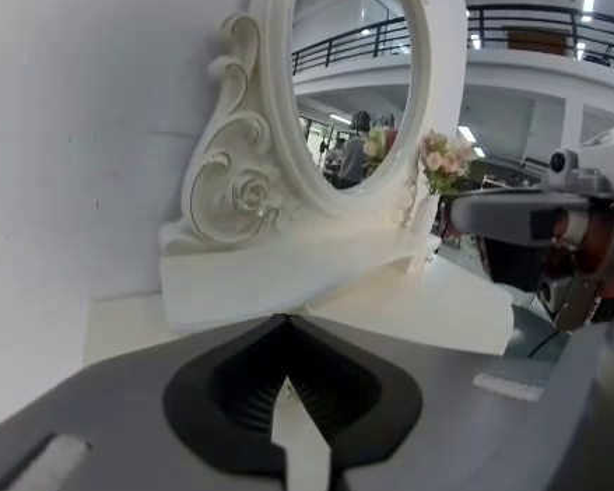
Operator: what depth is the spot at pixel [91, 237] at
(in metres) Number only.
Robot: 0.201
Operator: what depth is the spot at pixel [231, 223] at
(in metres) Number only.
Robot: 0.283
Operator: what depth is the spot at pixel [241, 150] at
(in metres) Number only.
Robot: 0.246
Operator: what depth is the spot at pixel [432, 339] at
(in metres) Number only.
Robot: 0.369
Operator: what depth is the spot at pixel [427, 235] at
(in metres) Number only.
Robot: 0.650
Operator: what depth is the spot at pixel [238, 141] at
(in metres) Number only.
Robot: 0.237
